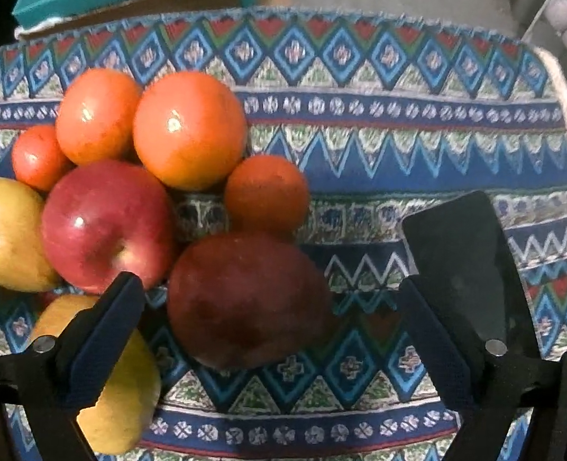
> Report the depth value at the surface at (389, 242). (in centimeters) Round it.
19 centimeters
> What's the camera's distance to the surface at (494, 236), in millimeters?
183 millimeters
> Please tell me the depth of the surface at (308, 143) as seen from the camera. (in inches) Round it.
8 inches
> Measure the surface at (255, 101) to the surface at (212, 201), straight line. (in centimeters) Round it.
7 centimeters
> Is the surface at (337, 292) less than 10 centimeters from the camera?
no
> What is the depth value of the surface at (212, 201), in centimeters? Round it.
20 centimeters
